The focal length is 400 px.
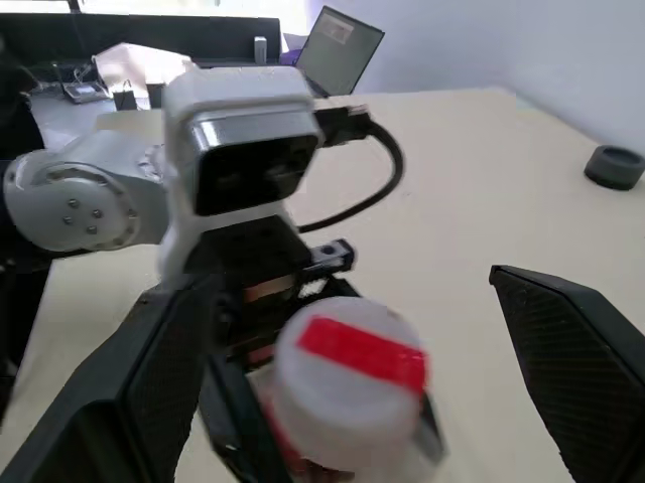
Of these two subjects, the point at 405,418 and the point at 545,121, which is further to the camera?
the point at 545,121

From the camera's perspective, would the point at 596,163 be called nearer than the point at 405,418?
No

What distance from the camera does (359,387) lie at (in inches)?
3.75

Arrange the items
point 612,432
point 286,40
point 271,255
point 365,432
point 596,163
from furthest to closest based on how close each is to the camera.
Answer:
point 286,40 > point 596,163 > point 271,255 > point 365,432 > point 612,432

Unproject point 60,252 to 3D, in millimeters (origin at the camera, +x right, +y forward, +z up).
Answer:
(-152, 236, -6)

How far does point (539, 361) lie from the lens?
0.267ft

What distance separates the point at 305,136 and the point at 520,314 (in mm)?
77

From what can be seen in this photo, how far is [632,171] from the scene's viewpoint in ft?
1.641

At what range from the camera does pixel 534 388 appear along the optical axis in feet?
0.275

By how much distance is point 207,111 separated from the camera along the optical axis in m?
0.114

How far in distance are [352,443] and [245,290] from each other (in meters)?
0.065

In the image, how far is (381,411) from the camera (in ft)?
0.304

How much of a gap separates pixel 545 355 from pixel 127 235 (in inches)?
8.08

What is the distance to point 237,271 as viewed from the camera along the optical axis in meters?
0.141

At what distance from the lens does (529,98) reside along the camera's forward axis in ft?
2.426

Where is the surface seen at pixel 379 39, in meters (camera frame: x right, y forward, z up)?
(0.136, 0.856, 0.438)

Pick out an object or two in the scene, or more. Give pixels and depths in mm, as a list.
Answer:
- red strip (365, 352): 100 mm

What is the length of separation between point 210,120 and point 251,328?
0.083 m
